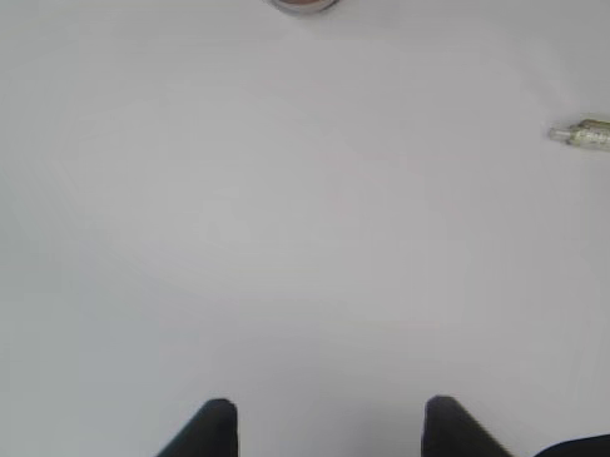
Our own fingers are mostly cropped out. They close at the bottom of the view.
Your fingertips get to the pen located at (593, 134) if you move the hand 14.7 centimeters right, 2.5 centimeters up and 25.0 centimeters forward.
